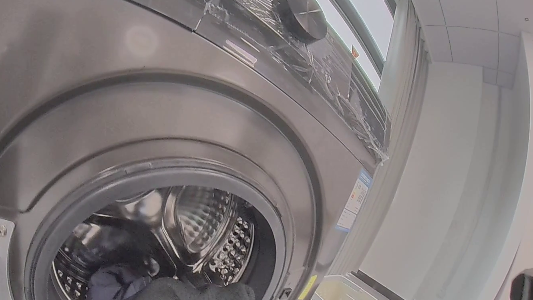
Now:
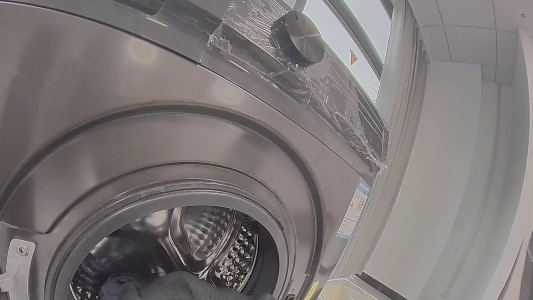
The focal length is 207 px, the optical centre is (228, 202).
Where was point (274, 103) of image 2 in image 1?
[274, 79]
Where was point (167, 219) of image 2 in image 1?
[161, 209]
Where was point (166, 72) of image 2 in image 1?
[160, 39]
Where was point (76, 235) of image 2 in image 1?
[58, 213]
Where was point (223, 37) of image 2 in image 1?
[220, 6]
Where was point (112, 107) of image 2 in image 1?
[101, 73]
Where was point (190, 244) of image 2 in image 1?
[184, 236]
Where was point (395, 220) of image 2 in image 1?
[392, 218]
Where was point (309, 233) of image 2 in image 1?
[308, 222]
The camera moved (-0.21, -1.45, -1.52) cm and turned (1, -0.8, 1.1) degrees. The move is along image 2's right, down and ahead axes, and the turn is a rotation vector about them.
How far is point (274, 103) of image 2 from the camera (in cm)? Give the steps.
Same point in image 1: (274, 79)
Lens distortion: too large to triangulate
Estimated depth ~ 18.9 cm
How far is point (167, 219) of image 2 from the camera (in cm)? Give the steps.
Same point in image 1: (161, 209)
Lens distortion: small
Corrected for the turn = (161, 209) rotated by (-1, 0.8, -1.1) degrees = (164, 214)
Parallax in y = 214 - 219 = -5 px, too small to triangulate
Estimated depth ~ 49.3 cm
